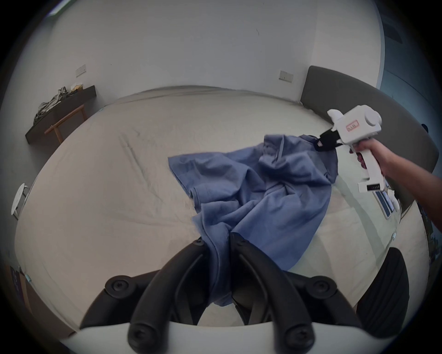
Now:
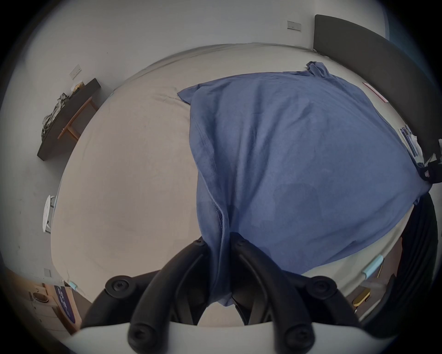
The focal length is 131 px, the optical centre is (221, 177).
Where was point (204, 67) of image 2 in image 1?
[175, 115]
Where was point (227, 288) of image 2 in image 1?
on the gripper
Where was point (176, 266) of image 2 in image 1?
on the gripper
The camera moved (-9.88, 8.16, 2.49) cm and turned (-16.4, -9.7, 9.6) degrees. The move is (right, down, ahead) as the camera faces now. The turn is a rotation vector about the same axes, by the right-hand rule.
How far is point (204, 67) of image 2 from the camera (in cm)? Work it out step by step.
In image 1: (175, 115)
Lens distortion: too large to triangulate
Depth: about 41.6 cm
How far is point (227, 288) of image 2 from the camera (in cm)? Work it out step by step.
In image 1: it moves with the camera, so can't triangulate
Depth: about 7.9 cm
